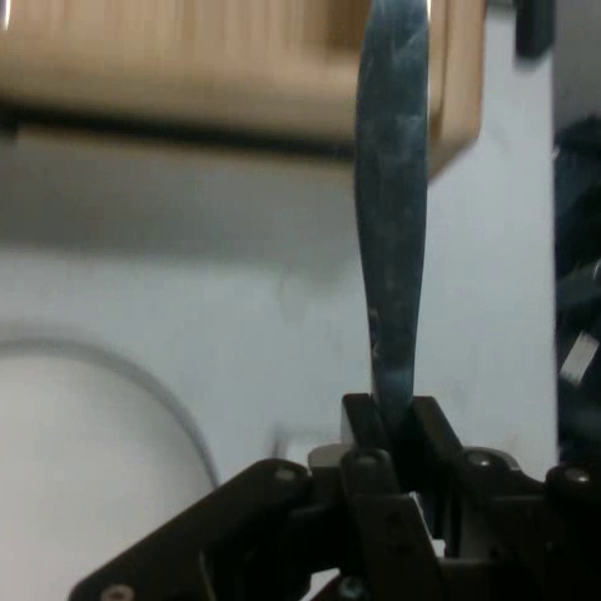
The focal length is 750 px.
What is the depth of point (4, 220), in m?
0.40
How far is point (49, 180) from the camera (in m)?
0.41
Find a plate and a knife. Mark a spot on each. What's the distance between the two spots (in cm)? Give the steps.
Plate: at (14, 488), depth ≈ 37.1 cm
Knife: at (392, 213), depth ≈ 16.7 cm
Gap in the image plane ≈ 18.7 cm
Depth gap = 37.1 - 16.7 = 20.4 cm
Distance = sqrt(gap in the image plane^2 + depth gap^2) = sqrt(18.7^2 + 20.4^2) = 27.7 cm
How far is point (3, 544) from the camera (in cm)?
36.6
